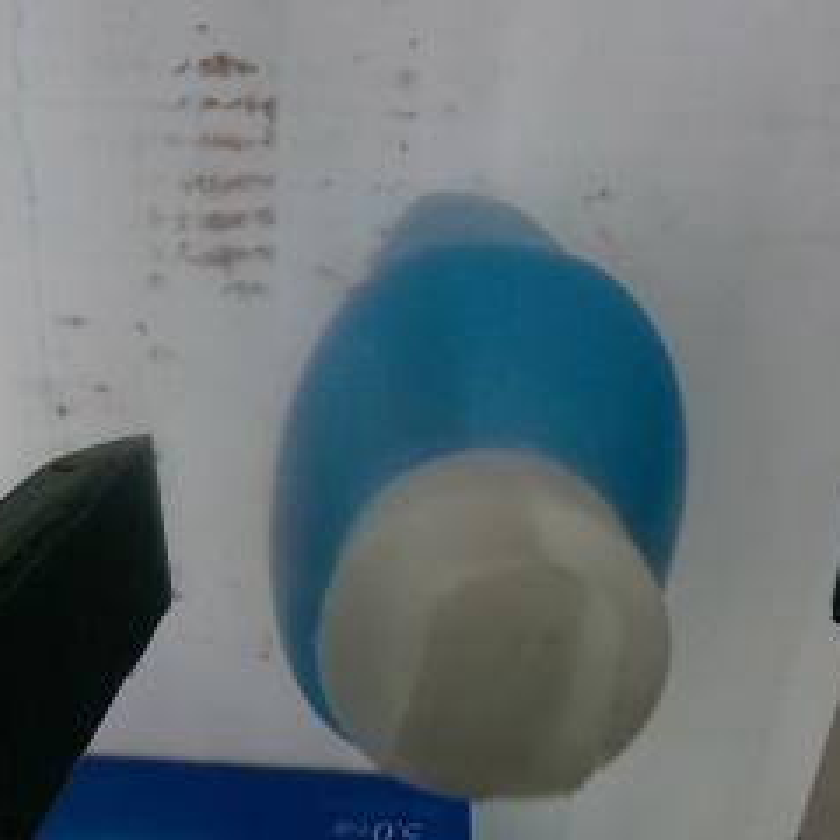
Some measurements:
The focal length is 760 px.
the white cap seen at [491, 652] - width: 31 mm
camera-to-white cap seen at [491, 652] distance: 59 mm
depth of the bottle seen at [481, 449]: 77 mm
